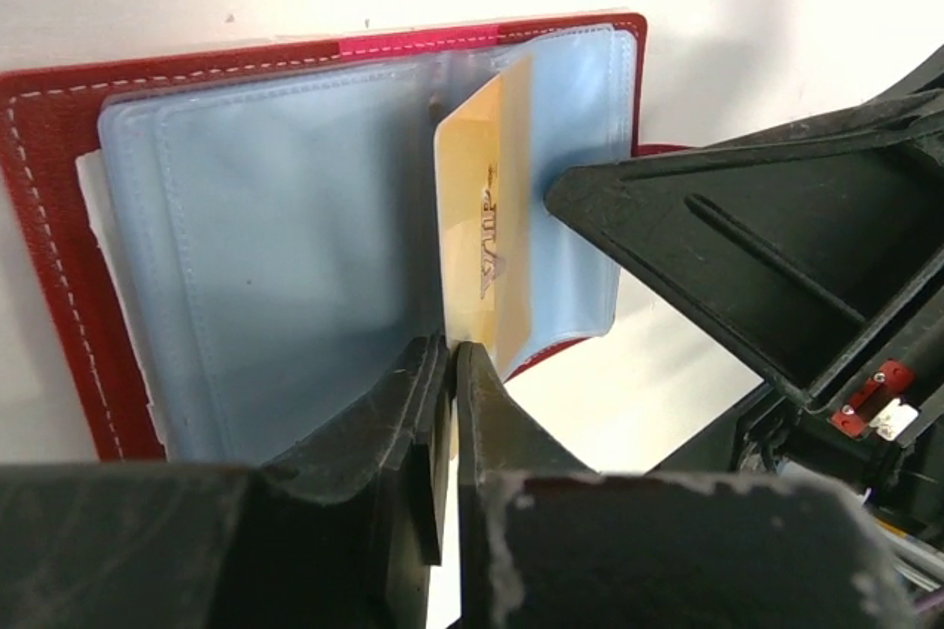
5 centimetres forward along the gripper axis — would that still leave it short of the gold credit card at pixel 490,214?
Nope
how far left or right do the fingers have to go to be in line with the gold credit card at pixel 490,214
(Unit: centimetres)
right by 0.8
